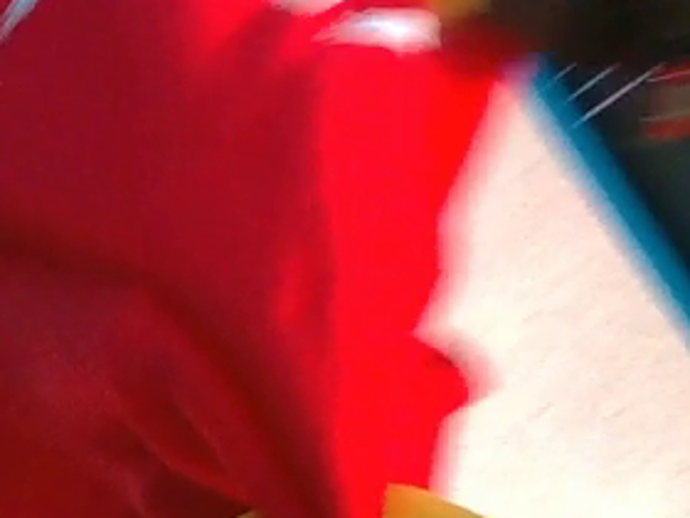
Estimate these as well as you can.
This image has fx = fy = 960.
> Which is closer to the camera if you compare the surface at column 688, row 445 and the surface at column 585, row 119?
surface at column 688, row 445
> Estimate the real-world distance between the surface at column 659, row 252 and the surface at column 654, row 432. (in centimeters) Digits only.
15.5
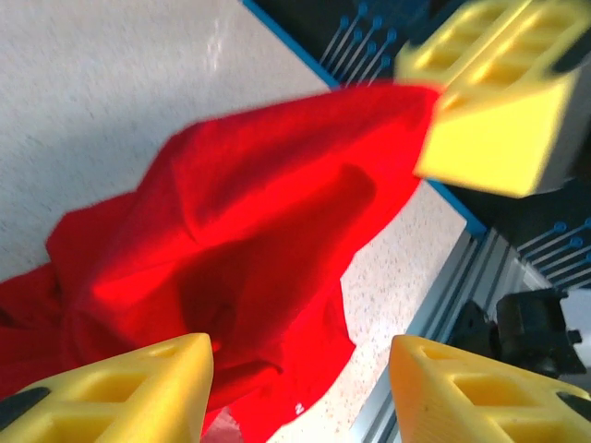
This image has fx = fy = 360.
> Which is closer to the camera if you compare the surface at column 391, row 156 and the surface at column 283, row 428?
surface at column 391, row 156
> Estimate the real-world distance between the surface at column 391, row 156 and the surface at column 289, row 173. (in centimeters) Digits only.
2.7
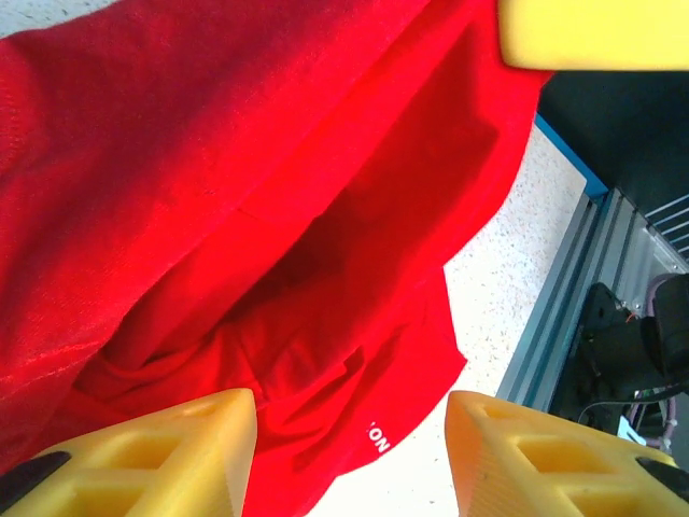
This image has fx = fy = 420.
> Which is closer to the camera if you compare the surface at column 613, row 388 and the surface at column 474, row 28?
surface at column 474, row 28
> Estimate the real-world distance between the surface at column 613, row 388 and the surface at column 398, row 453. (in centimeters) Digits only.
24.1
